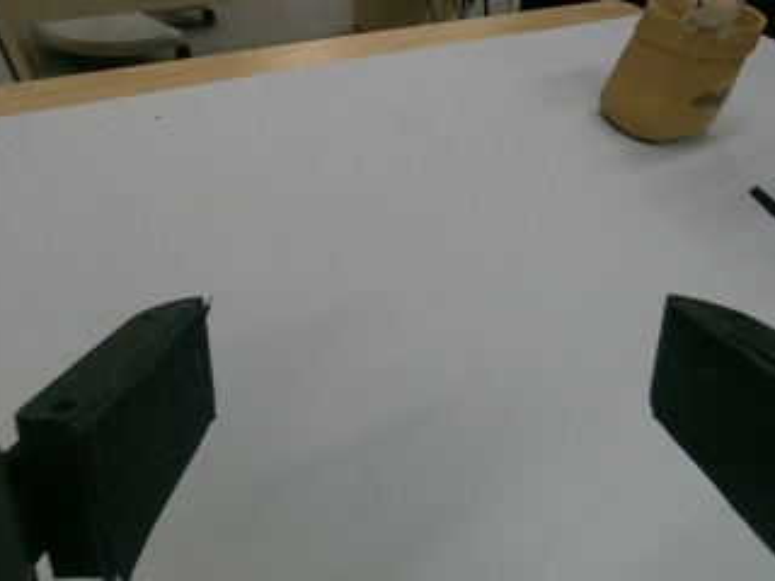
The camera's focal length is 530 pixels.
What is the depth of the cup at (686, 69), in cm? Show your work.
Actual size ≈ 7.3 cm
Edges: (630, 40), (729, 91)
Size in the image = √((729 - 630)² + (91 - 40)²) = 111 px
Distance = focal length × actual size / size in the image = 530 × 7.3 / 111 = 34.9 cm
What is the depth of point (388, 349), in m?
0.23
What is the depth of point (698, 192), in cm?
32.9
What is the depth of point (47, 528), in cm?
6.2
